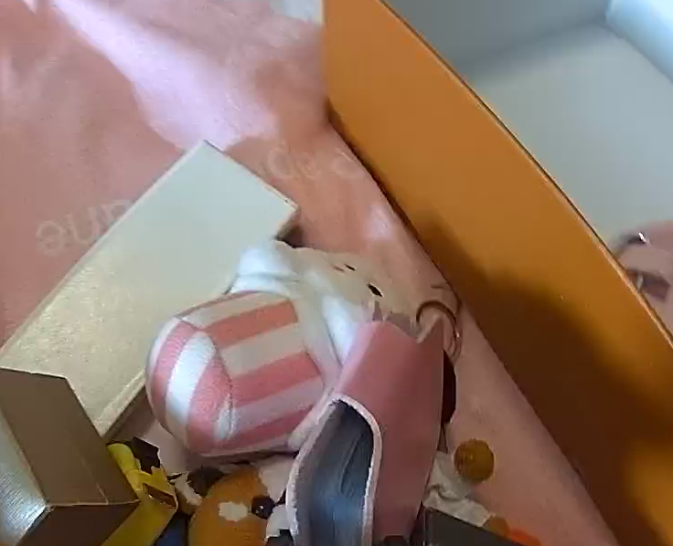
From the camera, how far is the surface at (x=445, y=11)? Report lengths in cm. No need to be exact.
35 cm
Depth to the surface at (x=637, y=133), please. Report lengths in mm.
373 mm
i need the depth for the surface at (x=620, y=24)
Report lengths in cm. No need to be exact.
41 cm
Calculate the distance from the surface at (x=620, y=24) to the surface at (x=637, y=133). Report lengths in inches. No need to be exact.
4 in
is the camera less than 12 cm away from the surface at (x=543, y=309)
no
